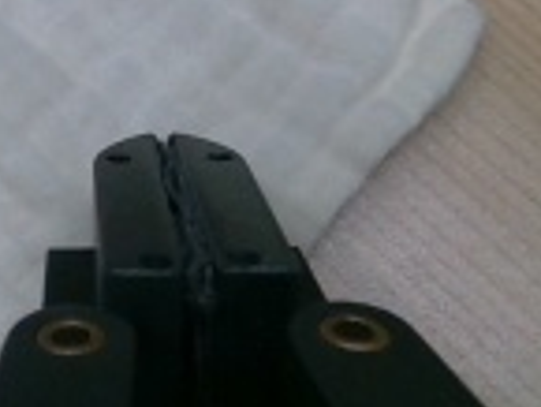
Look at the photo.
[request] Which one is less deep in the scene, the point at (102, 401) or the point at (9, 225)?
[reply] the point at (102, 401)
[request] Could you tell me how far apart the point at (9, 225) and the point at (162, 35) really are?
[reply] It's about 1.5 inches.
[request] how far is it the point at (16, 158) to the point at (423, 46)
[reply] ~2.5 inches
[request] If I'm looking through this camera, how far away is the point at (162, 35)?
[reply] 4.8 inches, roughly.
[request] Seen from the camera, which is farther off, the point at (95, 378) or the point at (16, 158)?
[reply] My answer is the point at (16, 158).
